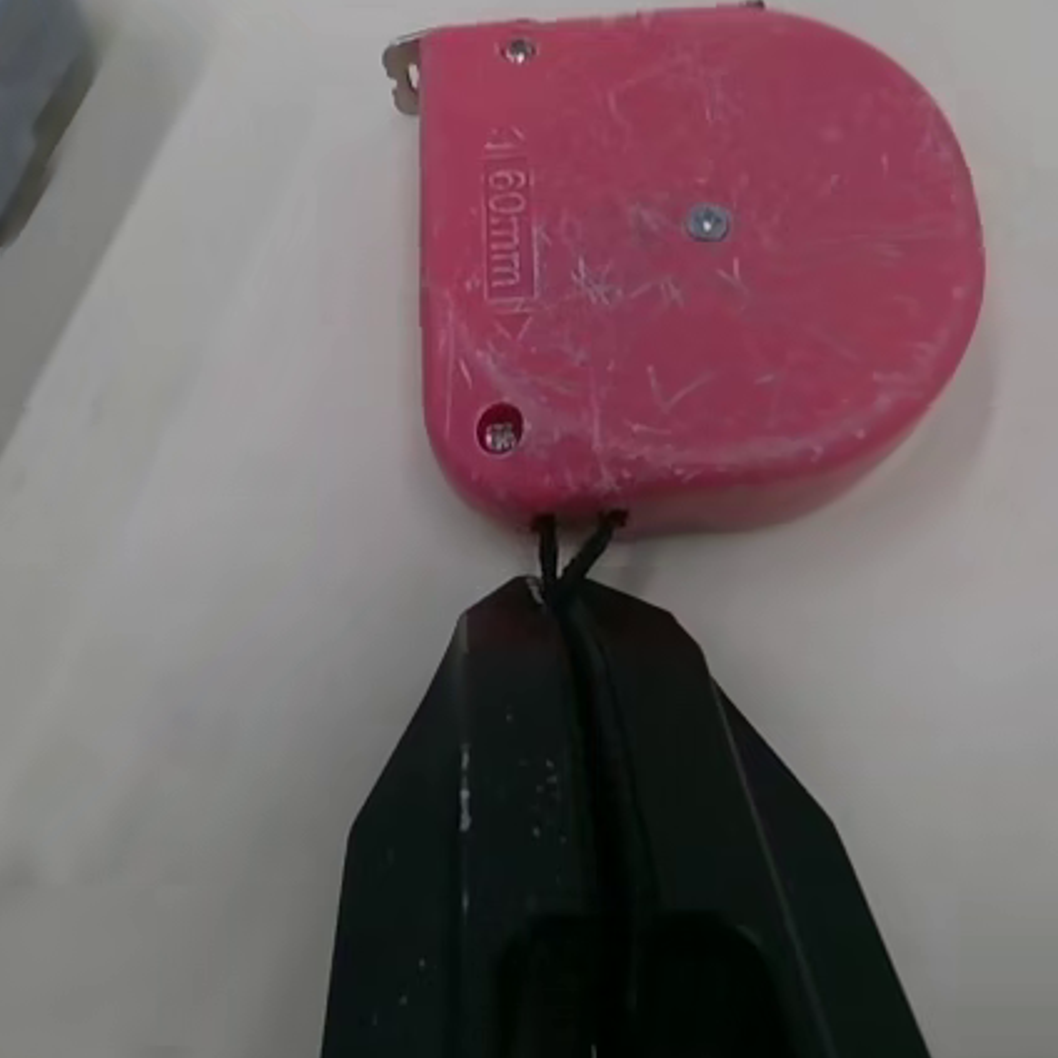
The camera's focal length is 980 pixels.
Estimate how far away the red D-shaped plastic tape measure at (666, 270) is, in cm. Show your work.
Real size: about 5.6 cm
Edges: (422, 289), (982, 246)
Size in the image = sqrt((982 - 422)^2 + (289 - 246)^2) = 562 px
Depth = focal length * real size / size in the image = 980 * 5.6 / 562 = 9.8 cm
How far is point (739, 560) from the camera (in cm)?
10.4
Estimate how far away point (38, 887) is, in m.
0.101
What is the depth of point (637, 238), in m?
0.095
